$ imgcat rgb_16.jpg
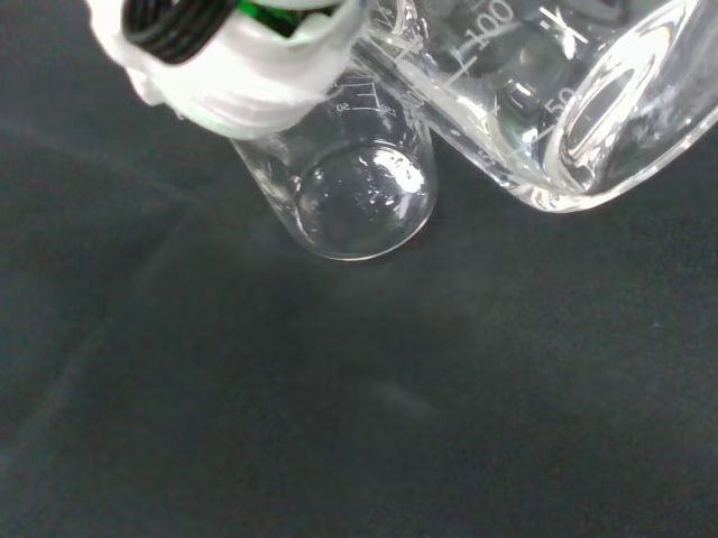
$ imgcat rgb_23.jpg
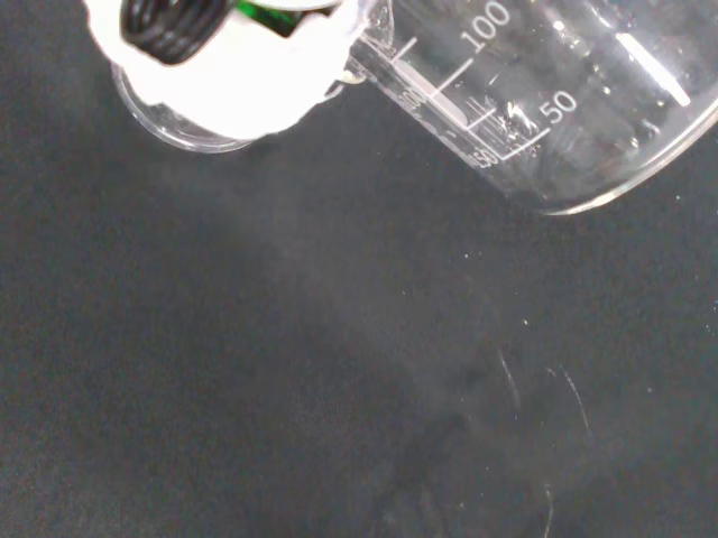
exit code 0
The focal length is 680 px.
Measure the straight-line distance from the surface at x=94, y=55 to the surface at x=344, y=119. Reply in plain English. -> The direct distance between the surface at x=94, y=55 and the surface at x=344, y=119 works out to 96 mm.
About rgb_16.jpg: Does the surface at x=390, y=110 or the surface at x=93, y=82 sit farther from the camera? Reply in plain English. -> Seen from the camera, of the surface at x=390, y=110 and the surface at x=93, y=82 the further one is the surface at x=93, y=82.
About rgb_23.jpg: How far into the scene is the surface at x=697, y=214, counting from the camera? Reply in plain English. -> Looking through the camera, the surface at x=697, y=214 is about 359 mm away.
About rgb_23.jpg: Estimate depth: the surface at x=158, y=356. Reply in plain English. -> The estimated depth of the surface at x=158, y=356 from the camera is 241 mm.
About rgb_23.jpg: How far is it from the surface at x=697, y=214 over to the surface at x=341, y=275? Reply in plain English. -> The 3D distance between the surface at x=697, y=214 and the surface at x=341, y=275 comes to 204 mm.
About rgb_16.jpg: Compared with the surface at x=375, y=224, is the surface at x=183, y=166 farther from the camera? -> Yep.
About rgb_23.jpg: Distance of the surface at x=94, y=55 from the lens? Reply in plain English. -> The surface at x=94, y=55 lies at roughly 244 mm from the camera.
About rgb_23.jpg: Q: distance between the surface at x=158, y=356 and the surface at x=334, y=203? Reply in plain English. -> The actual distance between the surface at x=158, y=356 and the surface at x=334, y=203 is close to 90 mm.
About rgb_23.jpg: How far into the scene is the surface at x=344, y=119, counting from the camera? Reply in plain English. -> The surface at x=344, y=119 sits 282 mm from the camera.
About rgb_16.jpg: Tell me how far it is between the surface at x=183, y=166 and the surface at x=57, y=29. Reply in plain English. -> The segment joining the surface at x=183, y=166 and the surface at x=57, y=29 has a length of 143 mm.
